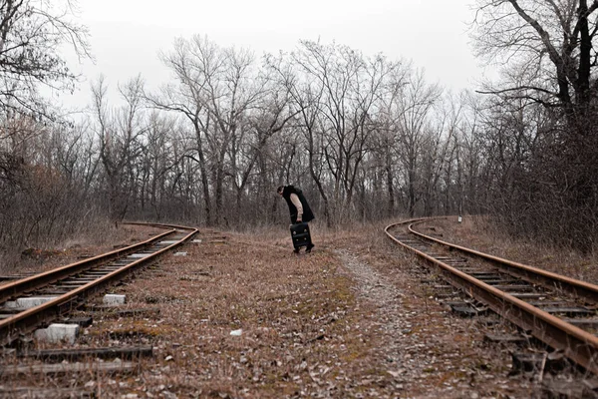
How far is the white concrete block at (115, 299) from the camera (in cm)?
649.4
